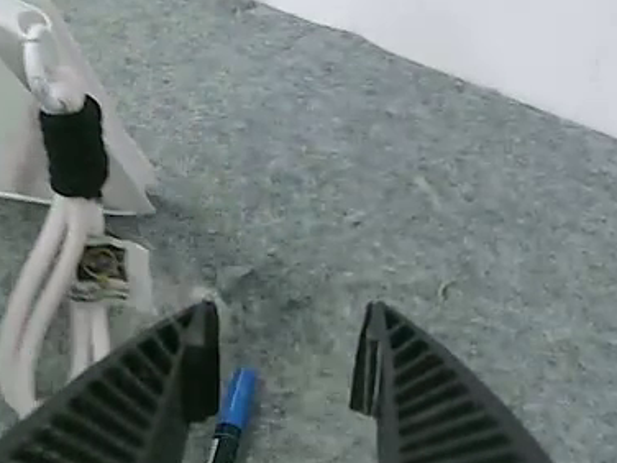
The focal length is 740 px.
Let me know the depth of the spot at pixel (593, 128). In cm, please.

41.7

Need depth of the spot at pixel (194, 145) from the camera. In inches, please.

15.0

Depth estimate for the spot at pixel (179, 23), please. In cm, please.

46.2

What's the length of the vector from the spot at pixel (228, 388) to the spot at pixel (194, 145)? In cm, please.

14.2

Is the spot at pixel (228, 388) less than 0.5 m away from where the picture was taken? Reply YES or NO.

YES.

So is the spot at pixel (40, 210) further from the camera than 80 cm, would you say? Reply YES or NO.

NO.

